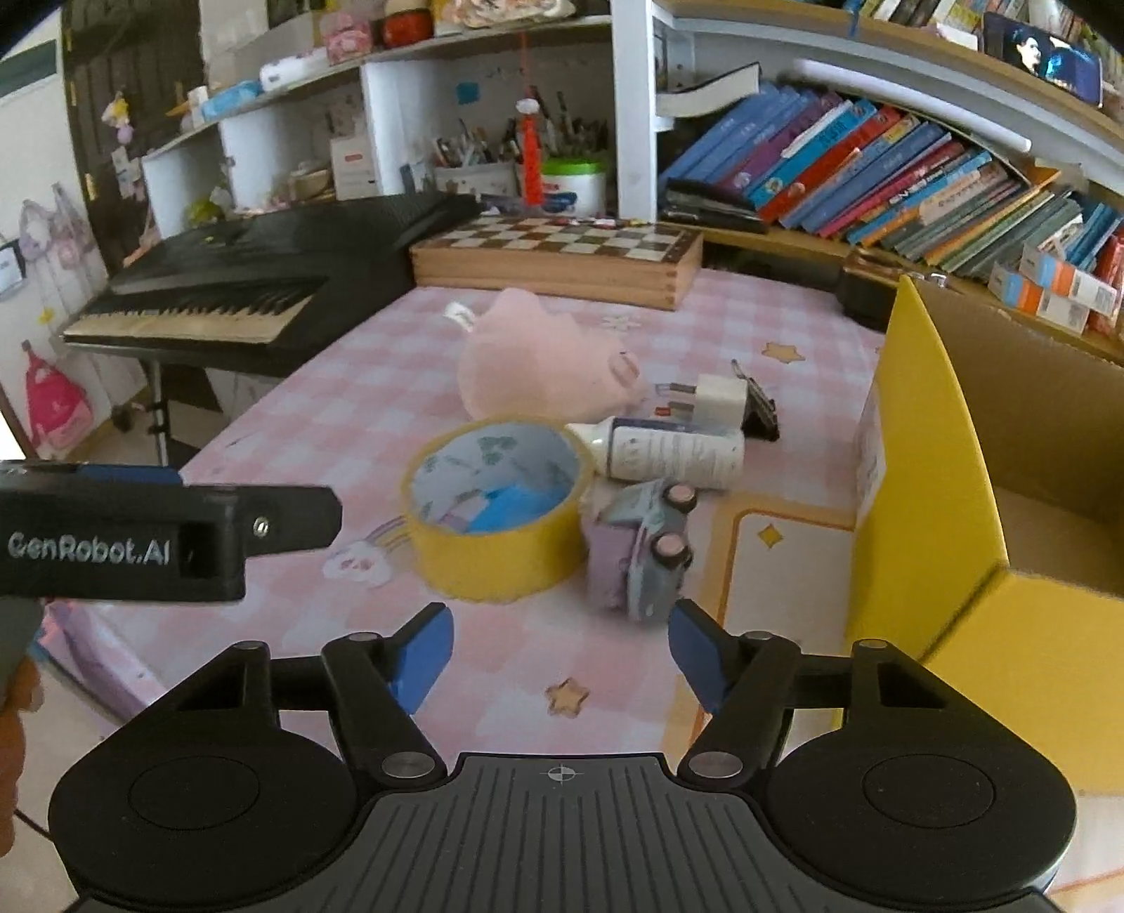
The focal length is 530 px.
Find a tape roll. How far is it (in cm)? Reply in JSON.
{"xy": [489, 454], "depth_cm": 26.5}
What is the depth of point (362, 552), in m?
0.254
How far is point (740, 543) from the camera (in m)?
0.248
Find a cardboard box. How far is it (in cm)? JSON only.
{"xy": [989, 537], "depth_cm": 9.4}
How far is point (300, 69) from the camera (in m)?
0.590
